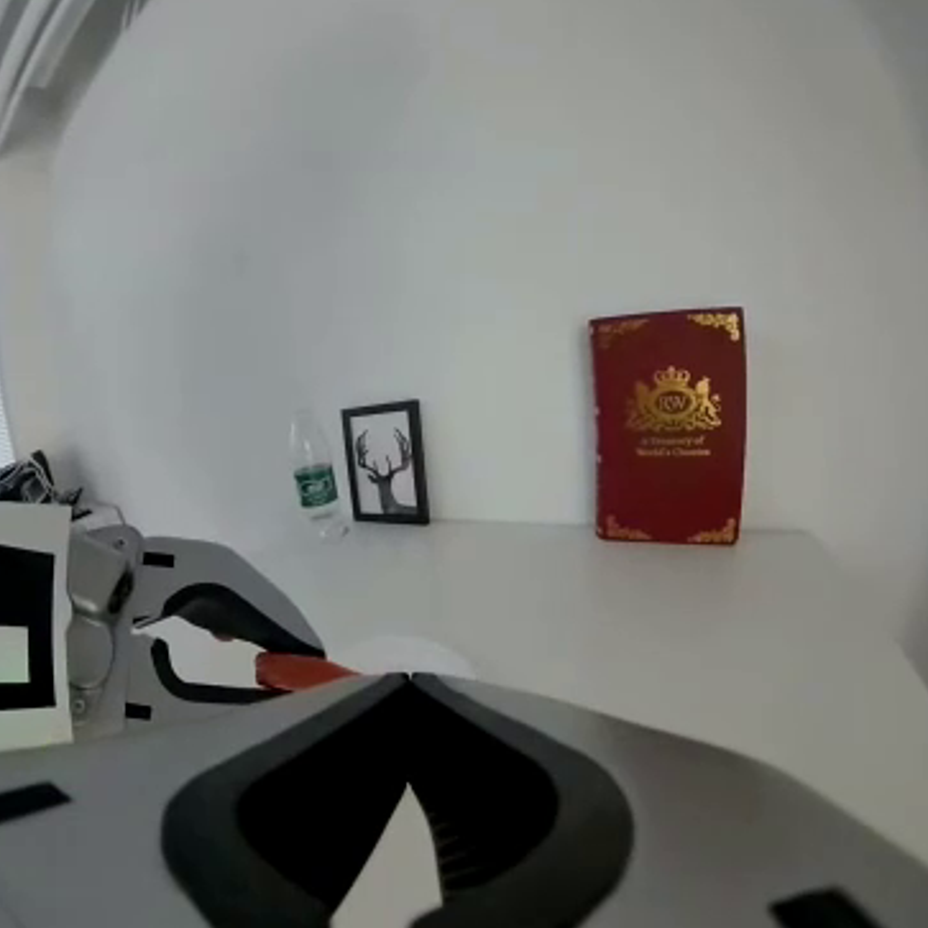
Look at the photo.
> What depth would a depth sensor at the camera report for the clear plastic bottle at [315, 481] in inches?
22.7 inches.
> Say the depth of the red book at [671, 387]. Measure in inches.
14.9 inches.
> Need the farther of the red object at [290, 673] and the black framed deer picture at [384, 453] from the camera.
The black framed deer picture.
